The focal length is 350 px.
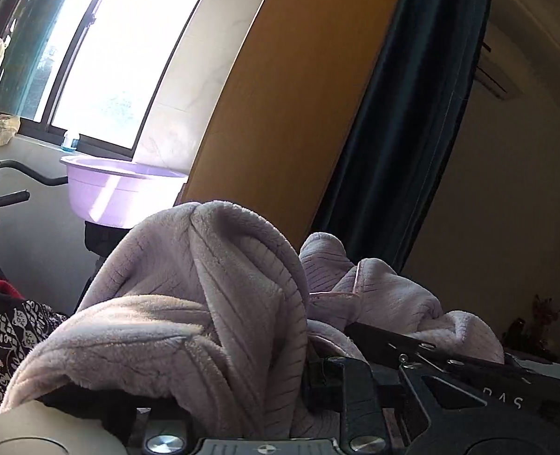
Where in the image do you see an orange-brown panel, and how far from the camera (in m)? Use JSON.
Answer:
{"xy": [287, 92], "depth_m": 0.743}

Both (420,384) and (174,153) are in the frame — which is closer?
(420,384)

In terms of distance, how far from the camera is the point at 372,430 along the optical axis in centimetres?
6.1

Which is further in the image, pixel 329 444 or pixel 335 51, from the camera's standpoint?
pixel 335 51

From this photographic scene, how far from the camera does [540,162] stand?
1729mm

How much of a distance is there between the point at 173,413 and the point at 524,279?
8.037ft

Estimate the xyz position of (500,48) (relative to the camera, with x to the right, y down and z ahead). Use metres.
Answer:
(1.275, -1.083, 1.532)

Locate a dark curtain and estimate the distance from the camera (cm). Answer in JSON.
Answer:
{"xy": [418, 116], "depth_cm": 70.0}

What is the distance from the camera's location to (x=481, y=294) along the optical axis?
1.790 m

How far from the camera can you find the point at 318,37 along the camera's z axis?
2.402 ft

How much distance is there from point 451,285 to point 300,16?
5.155 ft

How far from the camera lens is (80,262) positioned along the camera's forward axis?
1.241 meters

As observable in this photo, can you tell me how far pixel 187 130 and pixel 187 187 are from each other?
0.592 m

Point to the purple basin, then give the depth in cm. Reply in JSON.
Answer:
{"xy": [119, 190], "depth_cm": 85.6}

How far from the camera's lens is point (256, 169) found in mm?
760

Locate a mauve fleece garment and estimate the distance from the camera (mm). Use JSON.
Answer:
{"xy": [194, 316], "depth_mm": 84}

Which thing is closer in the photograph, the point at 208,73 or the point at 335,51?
the point at 335,51

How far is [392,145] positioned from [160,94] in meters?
0.914

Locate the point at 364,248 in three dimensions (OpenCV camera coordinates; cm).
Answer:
(19.0, 4.5, 76.7)

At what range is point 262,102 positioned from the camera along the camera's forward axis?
2.409 feet

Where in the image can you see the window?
[115,37]

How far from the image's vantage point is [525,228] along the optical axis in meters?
1.785
